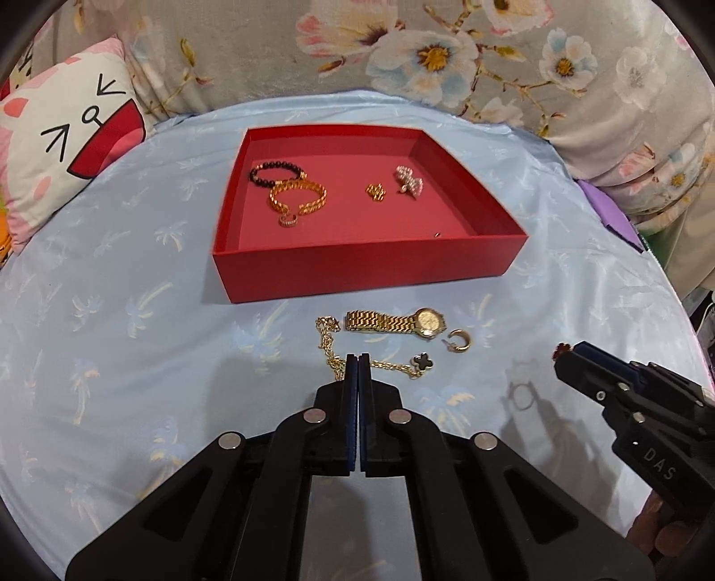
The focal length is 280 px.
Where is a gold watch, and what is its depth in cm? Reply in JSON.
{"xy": [425, 323], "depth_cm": 18.6}
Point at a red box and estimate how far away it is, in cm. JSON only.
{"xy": [358, 242], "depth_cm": 16.4}
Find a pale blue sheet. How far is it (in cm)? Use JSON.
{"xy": [128, 358], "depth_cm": 14.0}
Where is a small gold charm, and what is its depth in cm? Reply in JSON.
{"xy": [376, 190], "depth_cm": 29.1}
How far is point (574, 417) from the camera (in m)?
0.149
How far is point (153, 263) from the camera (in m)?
0.195
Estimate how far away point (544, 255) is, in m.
0.269
